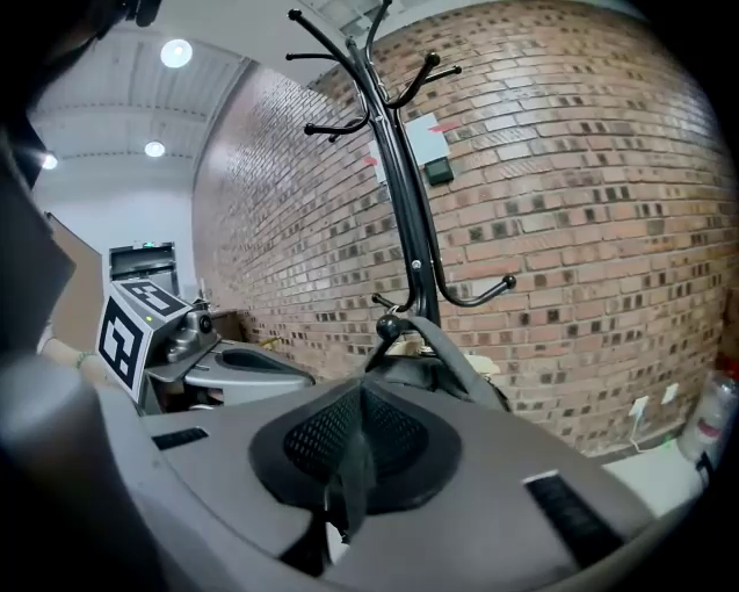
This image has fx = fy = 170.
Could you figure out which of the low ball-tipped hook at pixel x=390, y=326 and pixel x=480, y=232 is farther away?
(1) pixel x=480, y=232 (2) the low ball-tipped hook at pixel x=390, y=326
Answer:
1
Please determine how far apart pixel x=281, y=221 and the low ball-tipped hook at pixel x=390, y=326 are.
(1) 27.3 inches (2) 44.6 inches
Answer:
2
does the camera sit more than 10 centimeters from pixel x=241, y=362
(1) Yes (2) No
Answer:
1
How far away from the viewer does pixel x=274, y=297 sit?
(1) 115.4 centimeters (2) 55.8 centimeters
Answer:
1
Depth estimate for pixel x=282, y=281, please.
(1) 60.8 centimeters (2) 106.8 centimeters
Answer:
2
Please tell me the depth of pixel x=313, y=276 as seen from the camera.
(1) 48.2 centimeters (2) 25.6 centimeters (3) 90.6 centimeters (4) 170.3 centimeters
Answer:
3
